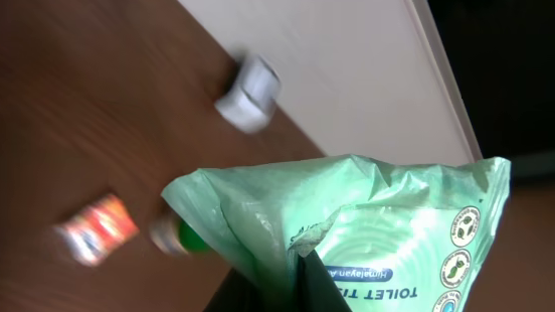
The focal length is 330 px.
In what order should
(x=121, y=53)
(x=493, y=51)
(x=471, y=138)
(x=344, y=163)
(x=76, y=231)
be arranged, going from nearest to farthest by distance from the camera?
(x=344, y=163) → (x=76, y=231) → (x=121, y=53) → (x=493, y=51) → (x=471, y=138)

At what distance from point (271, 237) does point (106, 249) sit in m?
0.427

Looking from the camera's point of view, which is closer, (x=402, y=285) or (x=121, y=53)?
(x=402, y=285)

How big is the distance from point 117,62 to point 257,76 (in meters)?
0.254

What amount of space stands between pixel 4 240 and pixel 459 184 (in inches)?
16.94

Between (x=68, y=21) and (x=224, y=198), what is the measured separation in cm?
48.4

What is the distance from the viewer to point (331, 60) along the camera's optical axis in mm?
695

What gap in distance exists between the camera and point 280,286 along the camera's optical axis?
77 millimetres

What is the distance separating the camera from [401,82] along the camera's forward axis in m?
0.722

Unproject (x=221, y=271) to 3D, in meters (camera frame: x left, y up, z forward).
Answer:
(0.100, -0.205, 0.583)

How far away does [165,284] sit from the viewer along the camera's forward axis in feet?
1.603

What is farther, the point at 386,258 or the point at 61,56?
the point at 61,56

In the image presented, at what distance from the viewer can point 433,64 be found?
666 mm

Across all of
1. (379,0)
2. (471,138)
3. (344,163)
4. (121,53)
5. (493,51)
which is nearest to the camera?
(344,163)

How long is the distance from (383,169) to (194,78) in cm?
55.8

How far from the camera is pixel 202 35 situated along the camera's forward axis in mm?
641

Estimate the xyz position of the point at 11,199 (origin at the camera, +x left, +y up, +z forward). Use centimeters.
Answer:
(29.4, -4.8, 35.1)

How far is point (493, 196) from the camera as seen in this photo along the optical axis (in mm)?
118

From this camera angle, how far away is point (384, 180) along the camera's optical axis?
0.101 meters

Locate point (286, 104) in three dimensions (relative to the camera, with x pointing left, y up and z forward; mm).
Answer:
(-22, 135, 851)

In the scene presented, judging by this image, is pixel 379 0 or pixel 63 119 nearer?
pixel 63 119

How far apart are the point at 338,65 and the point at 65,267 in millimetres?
598

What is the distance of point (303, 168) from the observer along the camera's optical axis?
0.094 meters
